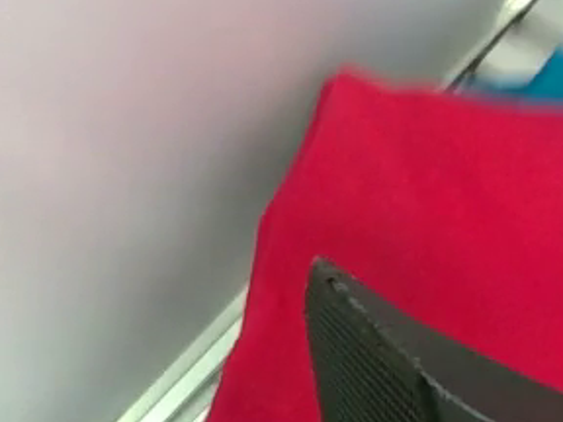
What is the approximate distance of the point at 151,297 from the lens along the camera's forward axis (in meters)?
0.315

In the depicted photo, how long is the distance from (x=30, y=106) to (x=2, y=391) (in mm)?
133

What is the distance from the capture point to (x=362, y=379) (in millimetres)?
116

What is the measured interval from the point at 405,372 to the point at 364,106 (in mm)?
194

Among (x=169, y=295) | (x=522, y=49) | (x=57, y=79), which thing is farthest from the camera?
(x=522, y=49)

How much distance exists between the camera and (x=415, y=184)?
278 millimetres

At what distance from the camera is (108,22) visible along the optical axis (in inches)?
7.96

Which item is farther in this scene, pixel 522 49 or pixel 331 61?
pixel 522 49

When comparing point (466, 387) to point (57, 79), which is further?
point (57, 79)

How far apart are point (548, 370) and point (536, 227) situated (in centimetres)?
4.8

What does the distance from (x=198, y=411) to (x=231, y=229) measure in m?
0.083

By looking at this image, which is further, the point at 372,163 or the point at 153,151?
the point at 372,163

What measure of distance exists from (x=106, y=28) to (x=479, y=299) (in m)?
0.155

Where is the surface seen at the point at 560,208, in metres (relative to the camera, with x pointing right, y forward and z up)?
(0.094, 0.278, 0.001)

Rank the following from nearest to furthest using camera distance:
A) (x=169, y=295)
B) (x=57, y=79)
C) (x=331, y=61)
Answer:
(x=57, y=79)
(x=331, y=61)
(x=169, y=295)

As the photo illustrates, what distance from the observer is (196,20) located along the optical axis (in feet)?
0.747

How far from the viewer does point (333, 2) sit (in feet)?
0.895

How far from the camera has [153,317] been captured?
1.073ft

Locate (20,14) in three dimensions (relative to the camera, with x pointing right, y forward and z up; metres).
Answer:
(-0.064, 0.179, 0.048)

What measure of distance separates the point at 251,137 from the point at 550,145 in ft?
0.344

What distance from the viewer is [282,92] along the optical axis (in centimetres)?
28.9

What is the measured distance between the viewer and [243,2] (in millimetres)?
238

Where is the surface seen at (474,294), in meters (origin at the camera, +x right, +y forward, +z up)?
(0.064, 0.272, -0.028)
